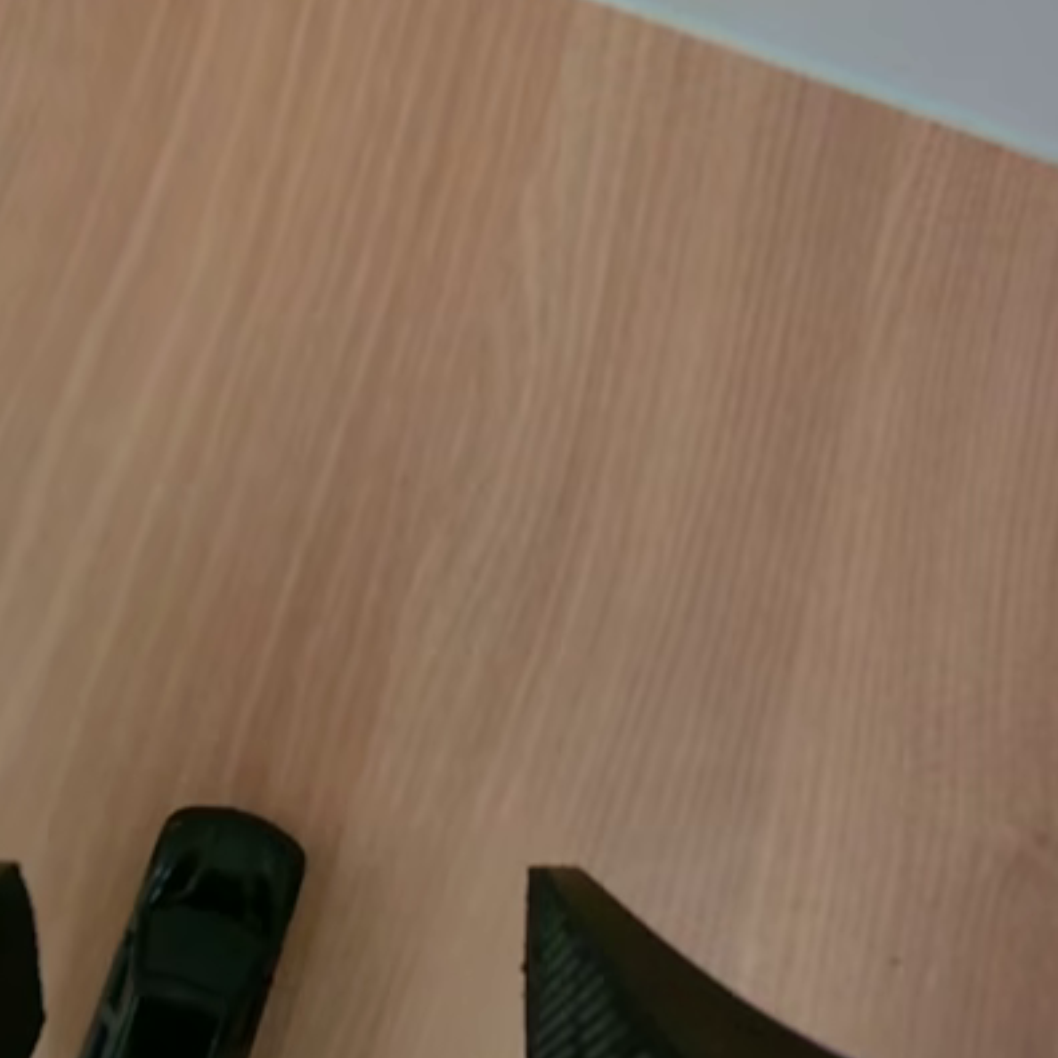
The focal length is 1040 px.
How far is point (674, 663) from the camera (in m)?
0.217
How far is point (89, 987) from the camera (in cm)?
19.1
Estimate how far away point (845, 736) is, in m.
0.219
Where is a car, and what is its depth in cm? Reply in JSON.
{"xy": [177, 1011], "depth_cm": 17.5}
